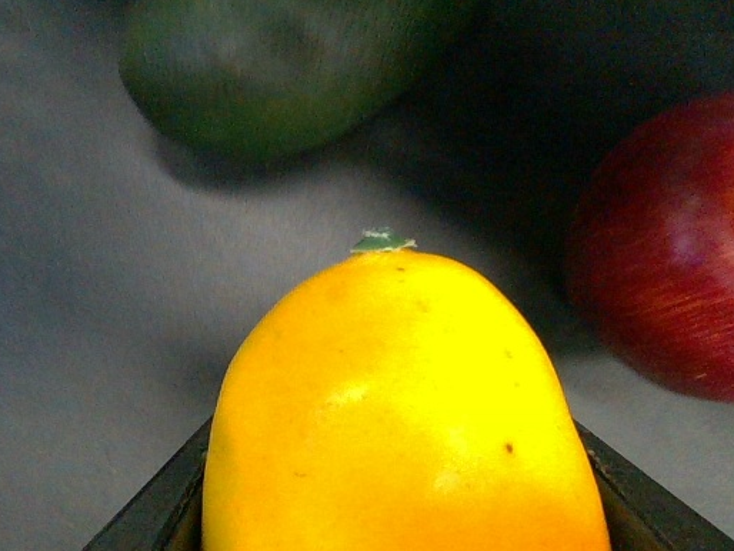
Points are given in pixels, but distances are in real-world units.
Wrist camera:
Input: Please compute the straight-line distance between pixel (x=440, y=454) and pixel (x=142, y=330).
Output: Close to 5.1 inches.
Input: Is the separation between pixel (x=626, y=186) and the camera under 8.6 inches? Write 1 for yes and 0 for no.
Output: 1
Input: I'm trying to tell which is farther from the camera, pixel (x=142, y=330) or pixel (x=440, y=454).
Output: Pixel (x=142, y=330) is the more distant one.
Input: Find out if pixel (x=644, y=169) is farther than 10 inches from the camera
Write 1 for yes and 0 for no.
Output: 0
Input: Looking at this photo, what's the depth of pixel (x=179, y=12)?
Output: Roughly 5.4 inches.
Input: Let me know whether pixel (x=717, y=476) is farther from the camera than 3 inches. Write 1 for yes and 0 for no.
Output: 1
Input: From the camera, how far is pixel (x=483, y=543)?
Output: 2.6 inches from the camera.
